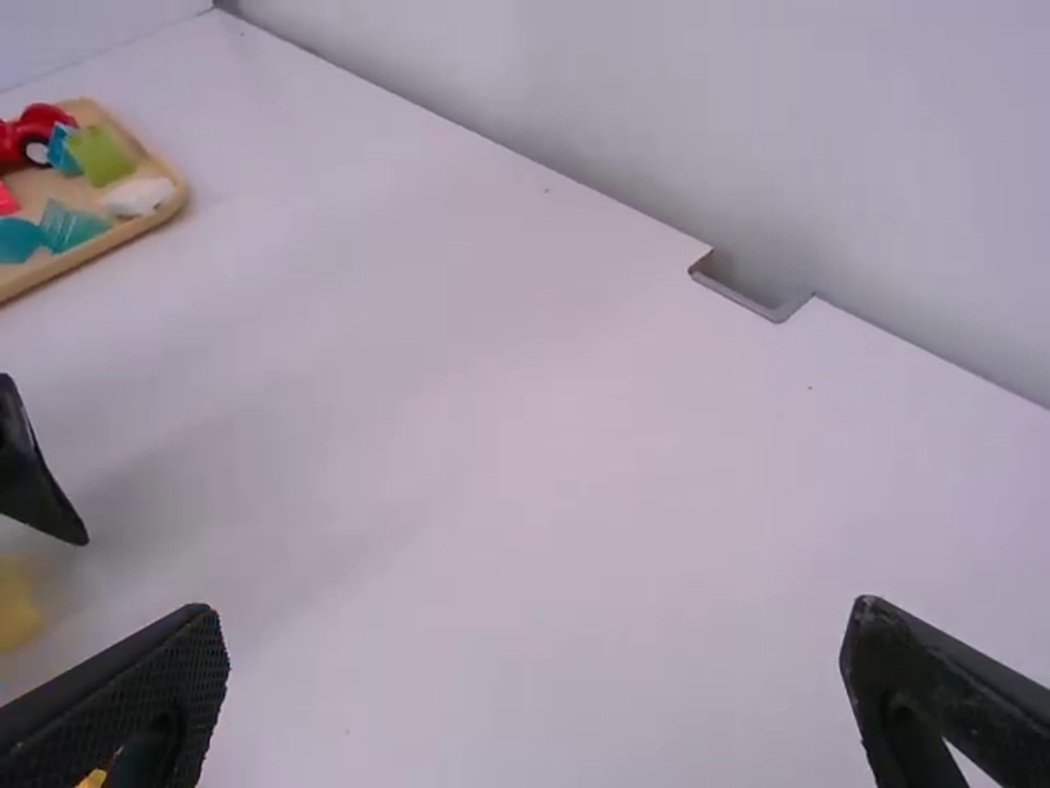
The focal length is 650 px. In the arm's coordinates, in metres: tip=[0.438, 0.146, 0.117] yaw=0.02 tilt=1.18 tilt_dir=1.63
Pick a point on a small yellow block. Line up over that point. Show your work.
Small yellow block: pixel (18, 606)
Going straight down, the gripper lands: below the image
Error right in the image: about -0.245 m
Error up in the image: about 0.082 m
Image right, in the arm's axes = (cos(yaw), sin(yaw)) = (cos(0.02), sin(0.02)) = (1.000, 0.020)
Image up, in the arm's axes = (-sin(yaw), cos(yaw)) = (-0.020, 1.000)
Move = error right * image right + error up * image up = -0.245 * (1.000, 0.020) + 0.082 * (-0.020, 1.000) = (-0.247, 0.077) m
Target = tip + move = (0.438, 0.146) + (-0.247, 0.077) = (0.191, 0.223) m
Distance to move = sqrt((-0.247)^2 + 0.077^2) = 0.259 m
Lined up before the move (within 0.02 m)? 0.259 >= 0.02, so no
